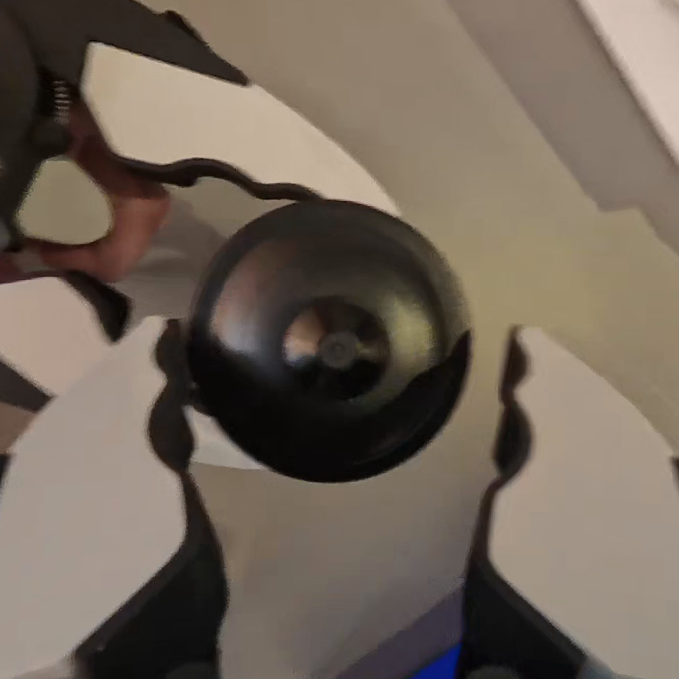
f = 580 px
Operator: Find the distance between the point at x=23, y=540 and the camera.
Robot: 73 millimeters.
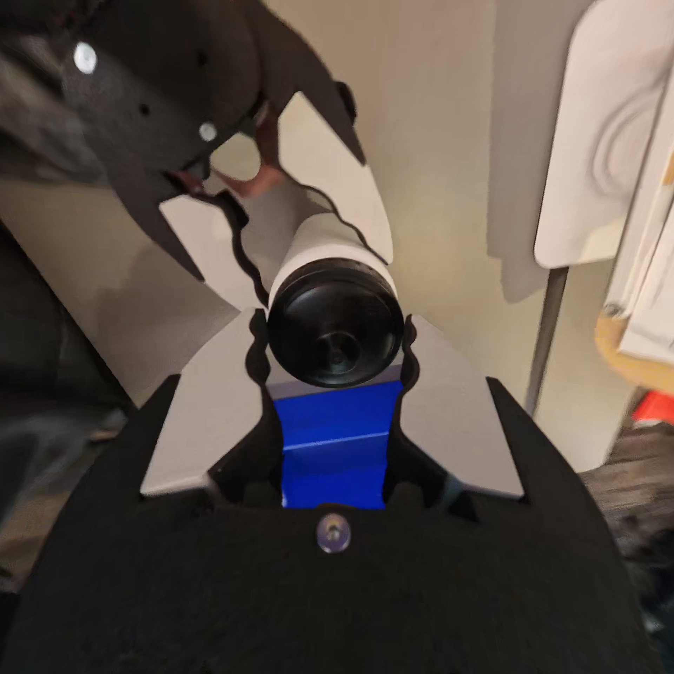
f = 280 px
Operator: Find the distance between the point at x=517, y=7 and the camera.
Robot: 234 millimeters.
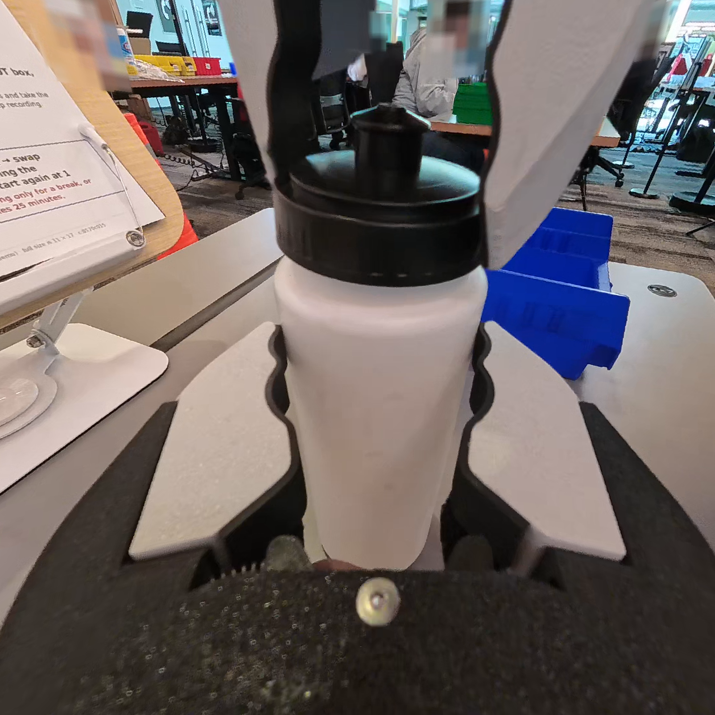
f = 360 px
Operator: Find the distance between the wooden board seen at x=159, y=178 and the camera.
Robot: 322 millimeters.
